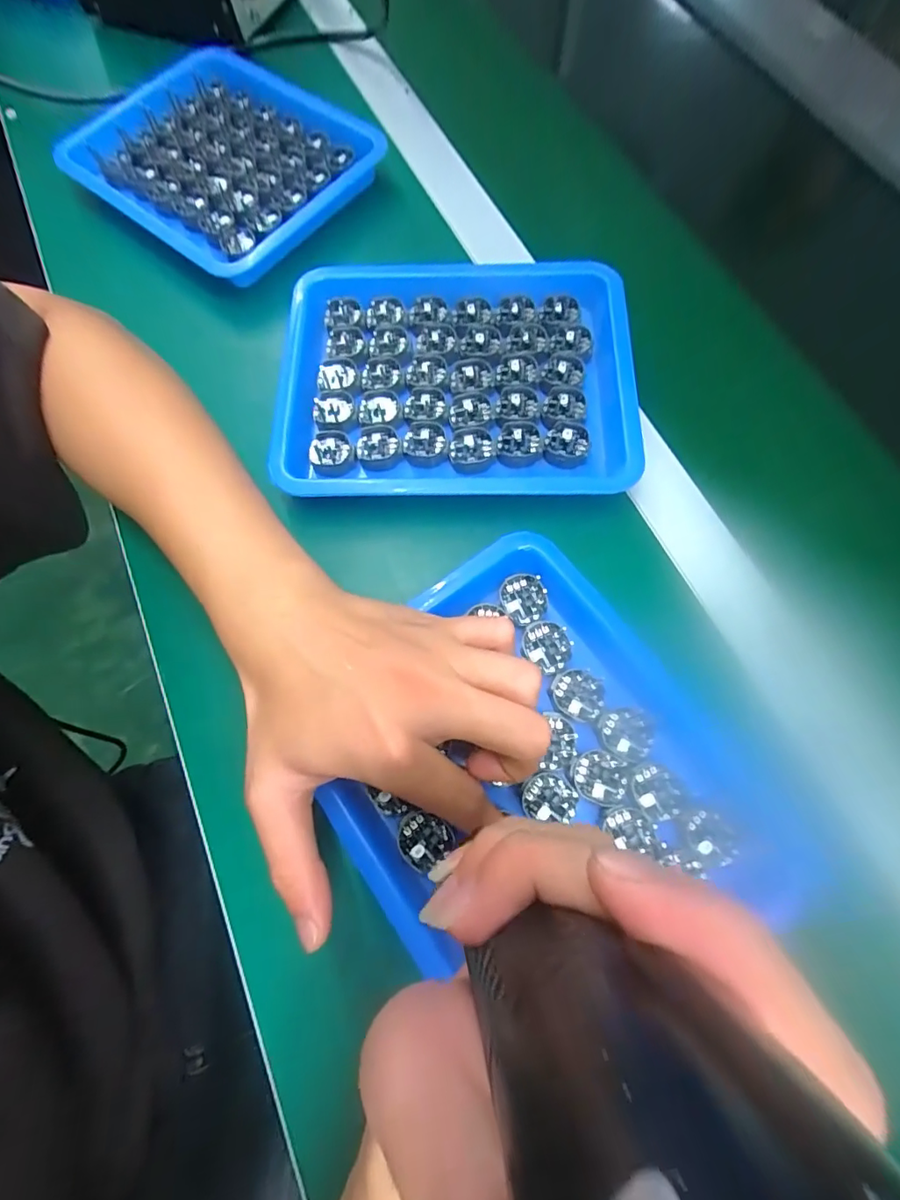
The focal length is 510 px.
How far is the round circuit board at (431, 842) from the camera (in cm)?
24.8
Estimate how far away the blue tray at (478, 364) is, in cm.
32.6
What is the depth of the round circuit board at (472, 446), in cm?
31.5
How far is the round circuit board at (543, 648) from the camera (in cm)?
27.4
